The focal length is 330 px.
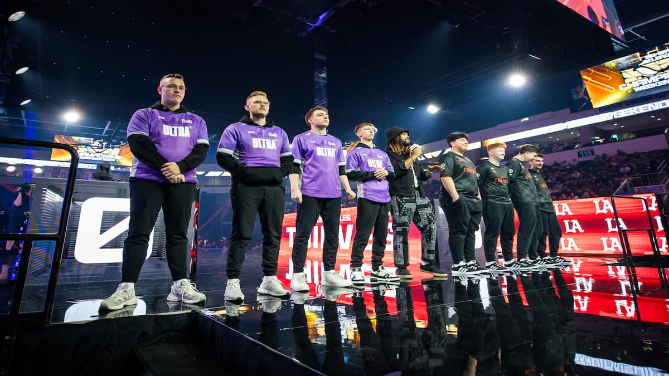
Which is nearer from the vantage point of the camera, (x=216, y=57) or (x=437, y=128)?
(x=216, y=57)

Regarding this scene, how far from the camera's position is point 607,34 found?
9438mm

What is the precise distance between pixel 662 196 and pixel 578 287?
445 centimetres

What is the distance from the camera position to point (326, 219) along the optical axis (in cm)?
296

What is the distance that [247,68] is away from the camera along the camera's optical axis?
8562mm

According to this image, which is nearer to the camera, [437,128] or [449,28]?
[449,28]

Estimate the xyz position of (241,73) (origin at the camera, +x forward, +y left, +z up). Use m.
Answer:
(8.59, 2.40, 2.94)

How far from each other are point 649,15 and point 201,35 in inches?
588

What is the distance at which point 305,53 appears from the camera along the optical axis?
29.5 feet

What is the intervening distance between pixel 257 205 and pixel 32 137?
615 inches

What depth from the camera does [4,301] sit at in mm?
2322

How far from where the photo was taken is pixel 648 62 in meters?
13.5

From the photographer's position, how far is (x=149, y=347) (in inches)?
70.4

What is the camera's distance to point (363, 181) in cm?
330

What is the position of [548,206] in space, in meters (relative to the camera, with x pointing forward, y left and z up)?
(4.70, -3.01, -0.26)

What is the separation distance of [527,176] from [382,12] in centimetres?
593

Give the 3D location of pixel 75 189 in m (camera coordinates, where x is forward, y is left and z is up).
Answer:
(3.19, 2.48, -0.01)

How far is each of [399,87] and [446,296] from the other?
359 inches

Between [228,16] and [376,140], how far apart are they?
968 centimetres

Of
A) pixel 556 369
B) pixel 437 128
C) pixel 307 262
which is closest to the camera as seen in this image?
pixel 556 369

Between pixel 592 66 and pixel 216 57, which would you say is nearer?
pixel 216 57

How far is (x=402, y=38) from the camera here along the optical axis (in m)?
8.91

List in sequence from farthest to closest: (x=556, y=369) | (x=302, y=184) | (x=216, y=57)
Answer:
(x=216, y=57)
(x=302, y=184)
(x=556, y=369)
